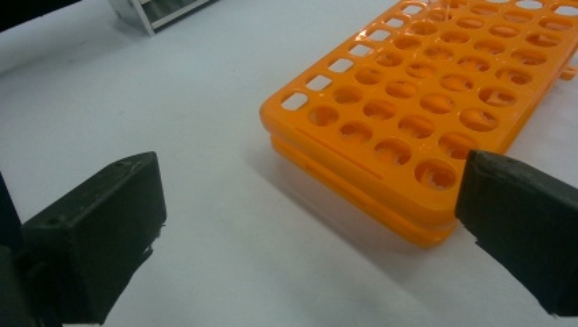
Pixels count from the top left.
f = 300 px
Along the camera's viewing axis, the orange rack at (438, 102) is 17 centimetres out.
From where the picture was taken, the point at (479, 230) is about 8 centimetres away.
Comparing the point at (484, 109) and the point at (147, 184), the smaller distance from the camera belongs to the point at (147, 184).
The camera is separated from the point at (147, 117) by 27 centimetres.
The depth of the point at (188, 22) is 38 centimetres.
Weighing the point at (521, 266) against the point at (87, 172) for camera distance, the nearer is the point at (521, 266).
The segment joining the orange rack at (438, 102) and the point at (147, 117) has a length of 24 centimetres.
